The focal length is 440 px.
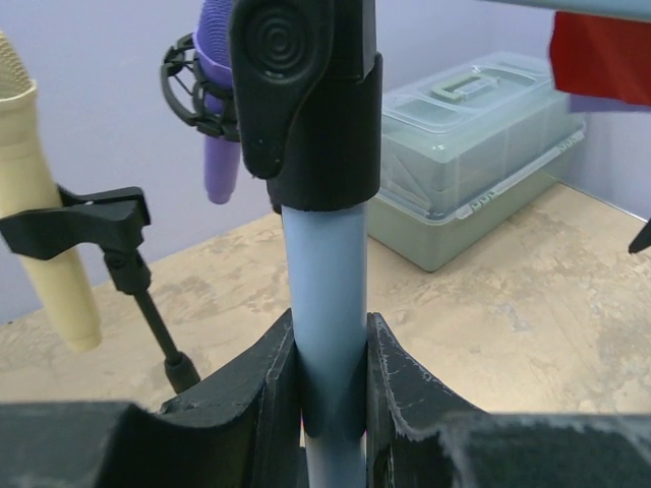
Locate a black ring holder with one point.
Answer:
(189, 86)

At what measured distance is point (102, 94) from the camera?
60.0 centimetres

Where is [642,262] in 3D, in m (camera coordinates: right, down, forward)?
(0.486, 0.029, 0.632)

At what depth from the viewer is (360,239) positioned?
0.10 m

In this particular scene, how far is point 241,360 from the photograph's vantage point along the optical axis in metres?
0.10

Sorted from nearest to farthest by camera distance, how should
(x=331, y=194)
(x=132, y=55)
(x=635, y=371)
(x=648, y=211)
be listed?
(x=331, y=194), (x=635, y=371), (x=132, y=55), (x=648, y=211)

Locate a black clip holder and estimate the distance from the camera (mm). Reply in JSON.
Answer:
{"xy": [75, 226], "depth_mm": 287}

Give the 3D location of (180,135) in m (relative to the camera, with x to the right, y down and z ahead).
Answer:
(-0.217, -0.163, 0.678)

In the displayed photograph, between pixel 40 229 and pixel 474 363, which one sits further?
pixel 474 363

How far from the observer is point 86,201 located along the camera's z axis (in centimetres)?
29.0

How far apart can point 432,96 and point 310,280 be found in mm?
628

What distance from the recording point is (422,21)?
795mm

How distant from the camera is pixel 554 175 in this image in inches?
30.41

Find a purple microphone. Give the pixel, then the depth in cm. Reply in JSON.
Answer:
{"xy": [218, 153], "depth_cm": 39.0}

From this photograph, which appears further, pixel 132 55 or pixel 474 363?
pixel 132 55

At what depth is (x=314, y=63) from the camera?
7.0 cm

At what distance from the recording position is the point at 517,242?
69.6cm

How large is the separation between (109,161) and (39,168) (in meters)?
0.40

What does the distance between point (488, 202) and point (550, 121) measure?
0.629ft

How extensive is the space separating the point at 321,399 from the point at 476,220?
58.7 centimetres
